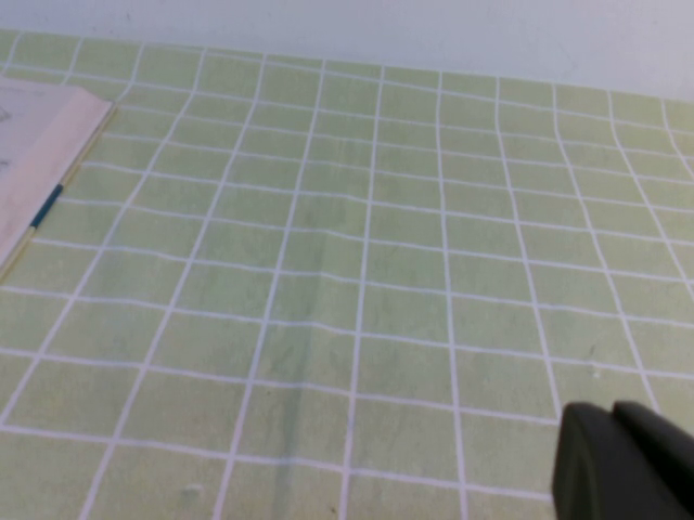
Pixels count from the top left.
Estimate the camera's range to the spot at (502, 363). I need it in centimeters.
32.6 cm.
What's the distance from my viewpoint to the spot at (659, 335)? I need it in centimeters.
35.3 cm.
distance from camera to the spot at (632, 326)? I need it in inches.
14.0 in.
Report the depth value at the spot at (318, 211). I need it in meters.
0.407 m.
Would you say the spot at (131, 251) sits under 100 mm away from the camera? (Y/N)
N.
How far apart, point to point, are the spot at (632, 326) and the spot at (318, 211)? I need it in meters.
0.191 m.
